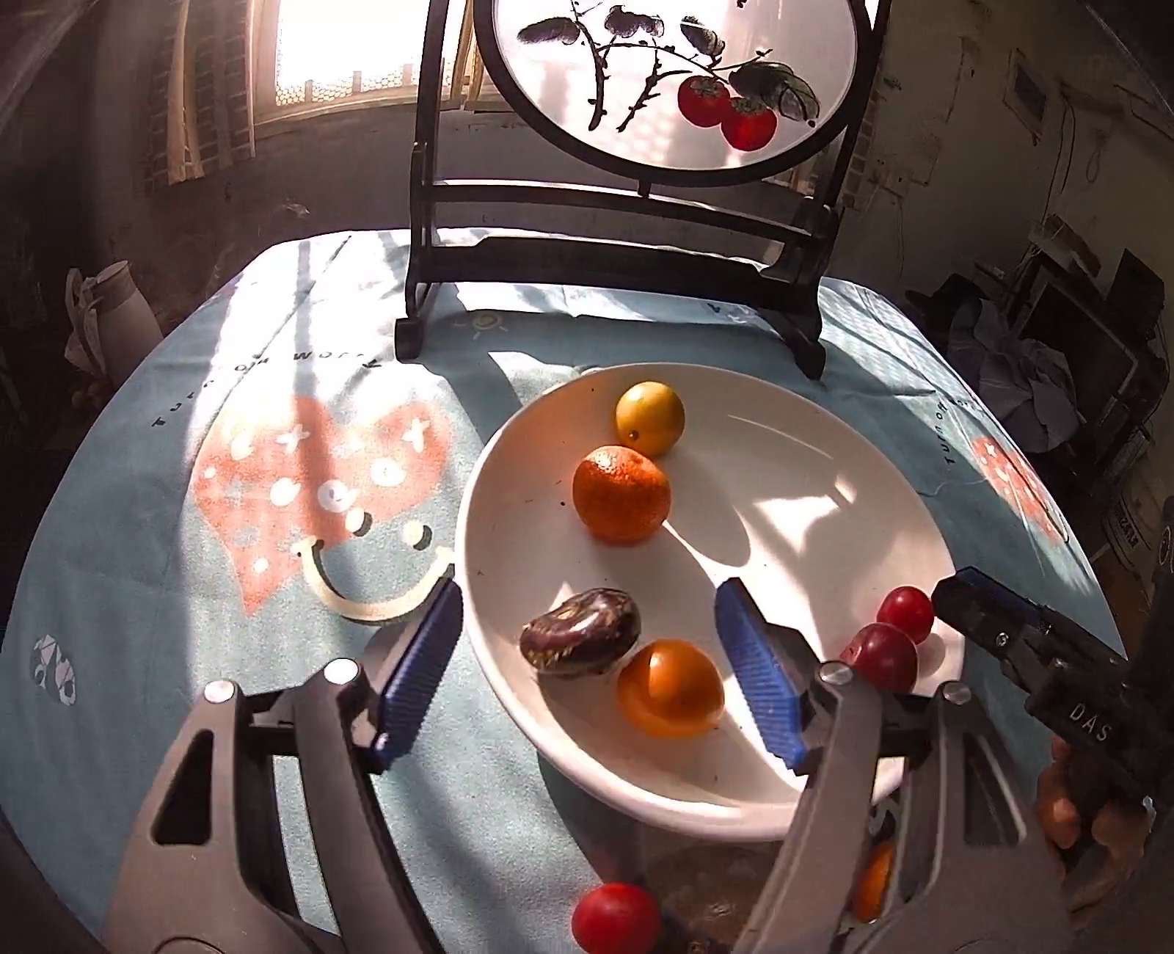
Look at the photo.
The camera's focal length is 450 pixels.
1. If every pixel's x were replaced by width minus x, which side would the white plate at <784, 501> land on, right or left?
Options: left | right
left
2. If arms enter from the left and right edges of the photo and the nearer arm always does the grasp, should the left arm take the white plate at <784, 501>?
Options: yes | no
no
